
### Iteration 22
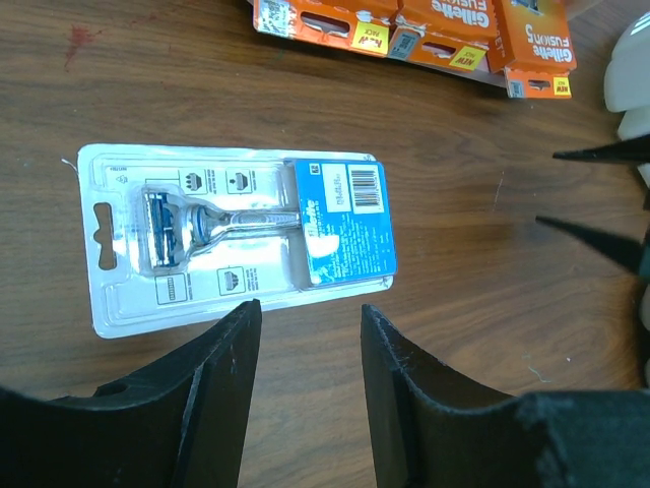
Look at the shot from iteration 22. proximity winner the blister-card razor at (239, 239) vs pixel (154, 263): pixel (154, 263)

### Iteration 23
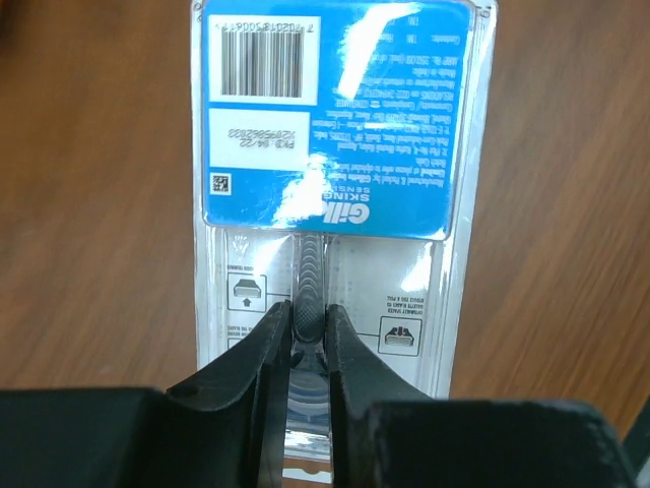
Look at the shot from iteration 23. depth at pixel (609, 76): 20.9 centimeters

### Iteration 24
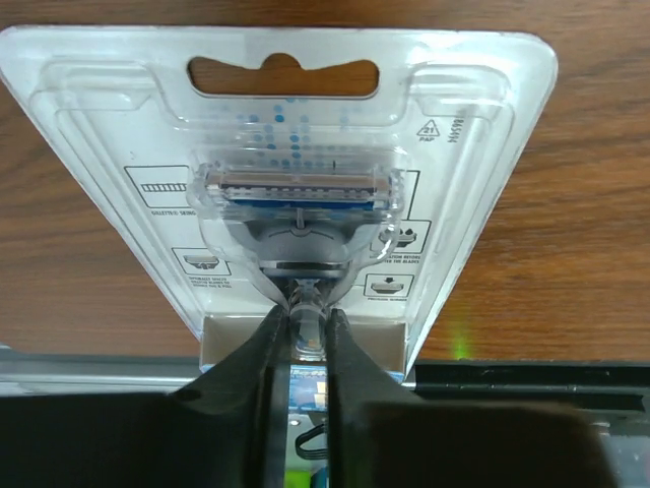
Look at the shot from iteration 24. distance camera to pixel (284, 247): 10.5 centimeters
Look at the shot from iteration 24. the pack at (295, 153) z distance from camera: 8.9 centimeters
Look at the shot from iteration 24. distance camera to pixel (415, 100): 7.7 centimeters
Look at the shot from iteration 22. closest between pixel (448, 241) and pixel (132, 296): pixel (132, 296)
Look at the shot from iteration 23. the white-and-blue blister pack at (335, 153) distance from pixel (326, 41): 3.3 centimeters
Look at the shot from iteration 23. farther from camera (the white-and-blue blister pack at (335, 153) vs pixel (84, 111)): pixel (84, 111)
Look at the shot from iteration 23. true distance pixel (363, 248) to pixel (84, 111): 17.9 centimeters
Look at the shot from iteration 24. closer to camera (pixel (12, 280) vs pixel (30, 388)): pixel (12, 280)
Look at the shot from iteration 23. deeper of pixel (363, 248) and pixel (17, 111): pixel (17, 111)
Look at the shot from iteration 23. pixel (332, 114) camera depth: 12.6 centimeters
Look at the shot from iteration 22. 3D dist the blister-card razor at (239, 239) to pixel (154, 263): 5.2 centimeters
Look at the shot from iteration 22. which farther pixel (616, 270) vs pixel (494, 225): pixel (616, 270)
